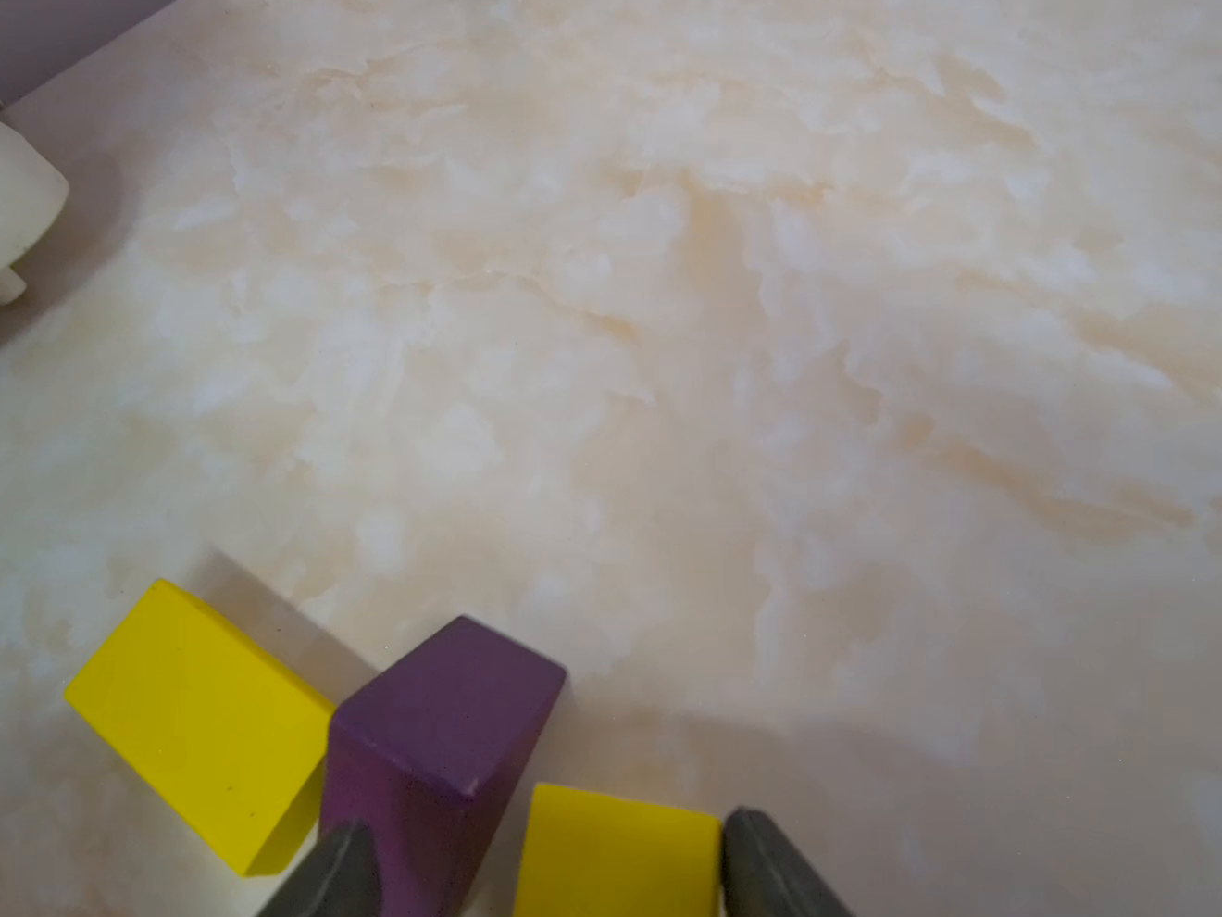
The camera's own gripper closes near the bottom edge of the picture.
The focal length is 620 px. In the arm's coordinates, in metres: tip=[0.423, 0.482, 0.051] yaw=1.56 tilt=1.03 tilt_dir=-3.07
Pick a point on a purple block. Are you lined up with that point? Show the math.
Purple block: pixel (442, 754)
Where the gripper would land if it went straight down: (551, 855)
Error right in the picture: about -0.018 m
Error up in the picture: about 0.014 m
Picture right, in the arm's axes = (cos(yaw), sin(yaw)) = (cos(1.56), sin(1.56)) = (0.011, 1.000)
Picture up, in the arm's axes = (-sin(yaw), cos(yaw)) = (-1.000, 0.011)
Move = error right * picture right + error up * picture up = -0.018 * (0.011, 1.000) + 0.014 * (-1.000, 0.011) = (-0.014, -0.018) m
New position = tip + move = (0.423, 0.482) + (-0.014, -0.018) = (0.409, 0.464) m
Length of the move = sqrt((-0.014)^2 + (-0.018)^2) = 0.023 m
Lined up (within 0.02 m)? 0.023 >= 0.02, so no
